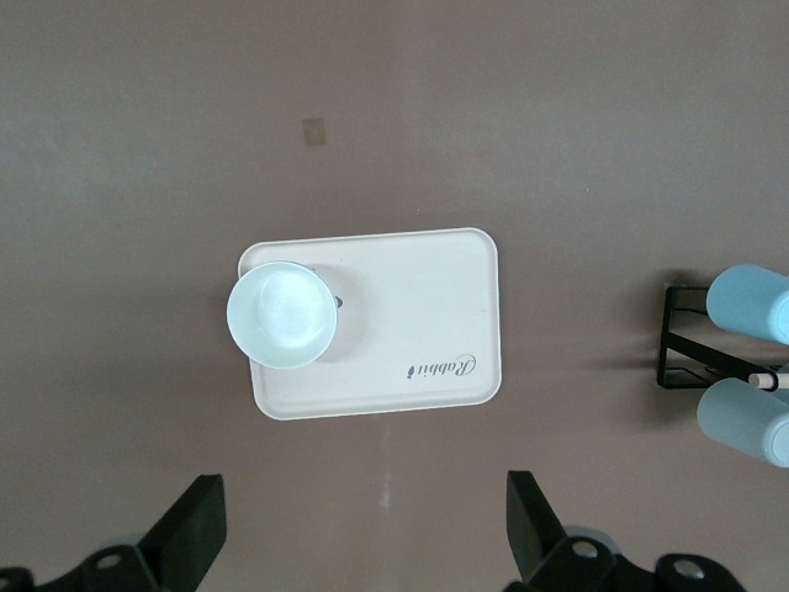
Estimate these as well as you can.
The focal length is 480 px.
What is the forward (approach-axis) distance from the jaw tips to the white bowl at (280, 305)? Answer in cm. No need to be exact. -> 40 cm
the move, not forward, that aims the claw at the white bowl? Answer in cm. No need to be exact. -> left by 13 cm; up by 2 cm
